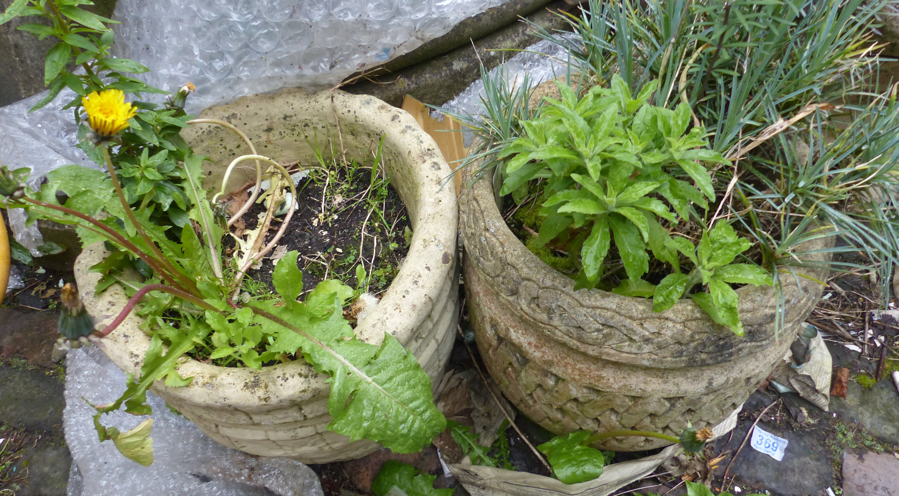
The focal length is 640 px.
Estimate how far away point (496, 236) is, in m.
0.496
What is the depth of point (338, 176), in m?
0.733
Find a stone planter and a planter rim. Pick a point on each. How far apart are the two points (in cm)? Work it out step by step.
Stone planter: pixel (401, 311), depth ≈ 51.3 cm
Planter rim: pixel (372, 329), depth ≈ 50.8 cm
Gap across the image ≈ 2.6 cm
Depth gap = 51.3 - 50.8 = 0.5 cm
Distance = √(gap across the image² + depth gap²) = √(2.6² + 0.5²) = 2.6 cm
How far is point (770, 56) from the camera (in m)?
0.469
